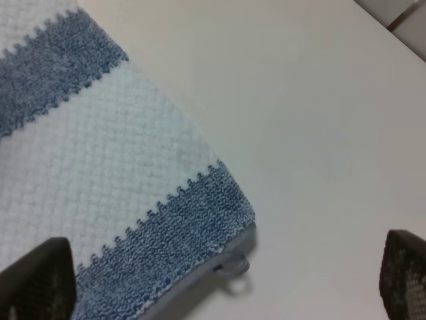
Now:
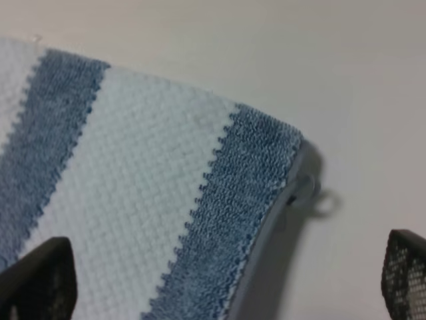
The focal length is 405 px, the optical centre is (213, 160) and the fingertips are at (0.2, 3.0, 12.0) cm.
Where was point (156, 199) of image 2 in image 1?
[103, 199]
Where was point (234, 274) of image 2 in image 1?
[137, 309]
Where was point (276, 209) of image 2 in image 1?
[203, 269]
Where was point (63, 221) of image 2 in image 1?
[1, 169]
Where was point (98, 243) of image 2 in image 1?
[23, 208]
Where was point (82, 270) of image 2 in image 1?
out of view
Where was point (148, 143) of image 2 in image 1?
[125, 146]
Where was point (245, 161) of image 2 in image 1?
[200, 212]
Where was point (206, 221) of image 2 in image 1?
[136, 245]
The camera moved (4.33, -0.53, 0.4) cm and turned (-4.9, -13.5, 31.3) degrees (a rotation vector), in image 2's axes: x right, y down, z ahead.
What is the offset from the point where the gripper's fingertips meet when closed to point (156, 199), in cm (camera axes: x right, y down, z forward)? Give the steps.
Same point in image 1: (103, 199)
Lens distortion: small
With the camera's turn undone = (103, 199) rotated by (4.9, 13.5, -31.3) degrees = (223, 190)
Disparity in x = 223 − 156 = 67 px
Pixels from centre = 223 − 213 = 10 px
Depth = (focal length × move right − pixels from centre × move ahead) / disparity = (405 × 4.33 − 10 × 0.4) / 67 = (1753.65 − 4) / 67 = 1749.65 / 67 = 26.1 cm
Right of the camera = (x − centre x) × depth / focal length = (156 − 213) × 26.1 / 405 = -3.7 cm
Down from the camera = (y − centre y) × depth / focal length = (199 − 160) × 26.1 / 405 = 2.5 cm
Offset = (right, down, depth) − fingertips = (-3.7, 2.5, 26.1) − (0.2, 3.0, 12.0) = (-3.9, -0.5, 14.1) cm
Between the fingers? no
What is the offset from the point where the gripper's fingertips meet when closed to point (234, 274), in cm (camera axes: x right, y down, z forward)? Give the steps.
Same point in image 1: (137, 309)
Lens distortion: small
With the camera's turn undone = (137, 309) rotated by (4.9, 13.5, -31.3) degrees = (307, 265)
Disparity in x = 307 − 234 = 73 px
Pixels from centre = 307 − 213 = 94 px
Depth = (focal length × move right − pixels from centre × move ahead) / disparity = (405 × 4.33 − 94 × 0.4) / 73 = (1753.65 − 37.6) / 73 = 1716.05 / 73 = 23.5 cm
Right of the camera = (x − centre x) × depth / focal length = (234 − 213) × 23.5 / 405 = 1.2 cm
Down from the camera = (y − centre y) × depth / focal length = (274 − 160) × 23.5 / 405 = 6.6 cm
Offset = (right, down, depth) − fingertips = (1.2, 6.6, 23.5) − (0.2, 3.0, 12.0) = (1.0, 3.6, 11.5) cm
Between the fingers? no
